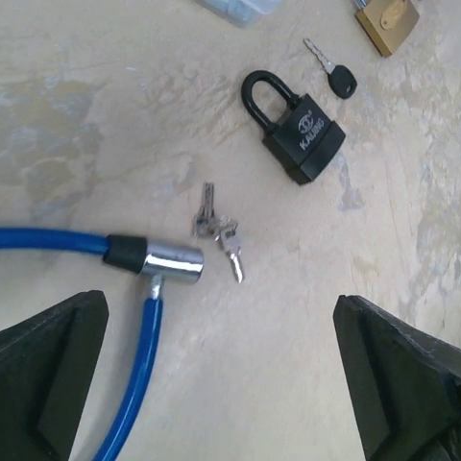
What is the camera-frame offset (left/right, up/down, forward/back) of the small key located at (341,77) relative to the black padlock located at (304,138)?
Right 4.0 cm, up 6.6 cm and forward 5.2 cm
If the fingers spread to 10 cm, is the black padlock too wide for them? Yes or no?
No
